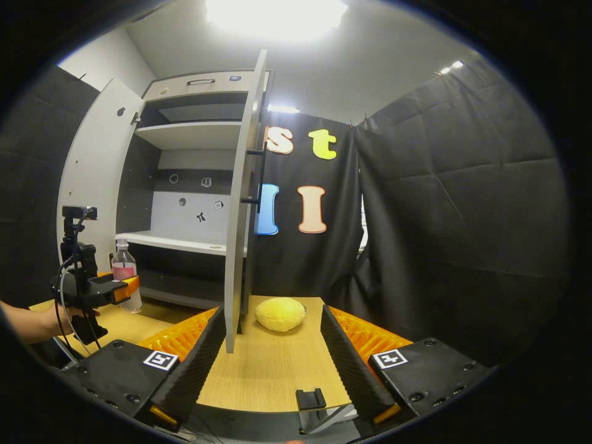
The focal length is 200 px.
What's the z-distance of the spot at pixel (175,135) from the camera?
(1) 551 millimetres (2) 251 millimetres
1

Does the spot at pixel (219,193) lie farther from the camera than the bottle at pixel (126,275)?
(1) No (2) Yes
2

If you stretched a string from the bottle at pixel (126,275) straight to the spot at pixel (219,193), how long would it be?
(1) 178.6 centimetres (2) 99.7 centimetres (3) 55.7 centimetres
3

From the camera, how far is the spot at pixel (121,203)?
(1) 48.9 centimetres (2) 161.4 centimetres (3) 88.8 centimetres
1

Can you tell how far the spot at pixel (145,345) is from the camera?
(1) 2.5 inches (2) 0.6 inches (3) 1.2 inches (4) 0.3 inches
1

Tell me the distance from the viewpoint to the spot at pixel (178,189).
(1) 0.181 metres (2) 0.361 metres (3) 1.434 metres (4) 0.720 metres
4

